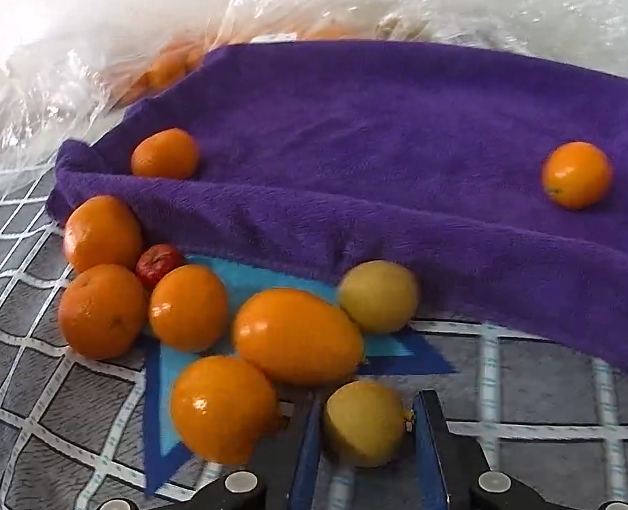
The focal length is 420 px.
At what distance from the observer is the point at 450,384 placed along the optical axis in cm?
12.9

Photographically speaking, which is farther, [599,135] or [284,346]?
[599,135]

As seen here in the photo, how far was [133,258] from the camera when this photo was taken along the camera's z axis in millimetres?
182

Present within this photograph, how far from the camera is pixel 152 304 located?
147 mm

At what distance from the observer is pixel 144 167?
21.9 centimetres

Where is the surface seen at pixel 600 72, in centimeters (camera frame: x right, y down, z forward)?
(19.3, -13.6, 22.3)

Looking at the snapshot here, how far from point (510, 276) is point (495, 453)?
5.8 centimetres

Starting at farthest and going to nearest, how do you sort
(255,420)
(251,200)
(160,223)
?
(160,223)
(251,200)
(255,420)

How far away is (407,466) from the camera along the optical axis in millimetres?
111

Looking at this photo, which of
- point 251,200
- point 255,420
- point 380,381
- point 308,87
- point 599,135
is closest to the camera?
point 255,420

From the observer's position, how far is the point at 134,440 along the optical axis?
130 mm

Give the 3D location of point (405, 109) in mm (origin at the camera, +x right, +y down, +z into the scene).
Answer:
(59, -99, 266)

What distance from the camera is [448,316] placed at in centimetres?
14.7

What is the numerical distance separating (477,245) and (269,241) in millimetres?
80

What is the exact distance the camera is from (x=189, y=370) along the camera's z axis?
12.0cm

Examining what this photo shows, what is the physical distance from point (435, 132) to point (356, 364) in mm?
164

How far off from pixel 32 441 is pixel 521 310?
0.637 ft

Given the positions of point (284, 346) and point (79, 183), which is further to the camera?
point (79, 183)

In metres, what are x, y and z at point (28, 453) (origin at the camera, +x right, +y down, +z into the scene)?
(-0.116, 0.073, 0.123)

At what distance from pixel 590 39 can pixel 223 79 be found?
323mm

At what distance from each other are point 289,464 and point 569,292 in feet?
0.335

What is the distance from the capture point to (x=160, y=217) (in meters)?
0.185

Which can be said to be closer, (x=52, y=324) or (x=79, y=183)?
(x=52, y=324)
